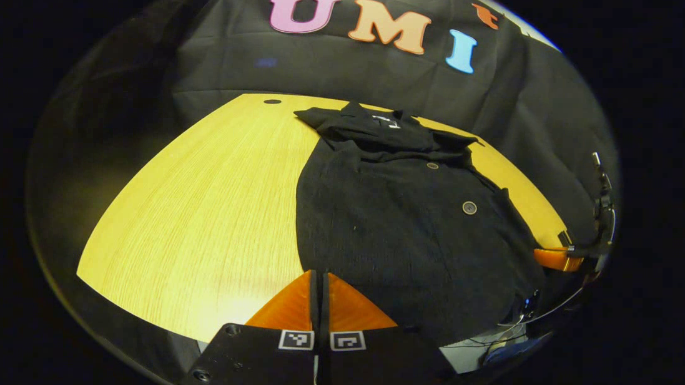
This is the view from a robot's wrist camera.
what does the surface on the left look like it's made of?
Light wood or wood-look laminate
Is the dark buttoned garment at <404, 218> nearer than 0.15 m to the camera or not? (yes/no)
No
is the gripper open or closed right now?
The gripper looks closed, with its two fingers almost touching.
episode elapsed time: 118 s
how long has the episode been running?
118 s
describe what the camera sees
A fisheye view of a black buttoned garment laid on a light wood-grain table, with orange gripper fingers in front and colorful letters on a dark cloth behind.
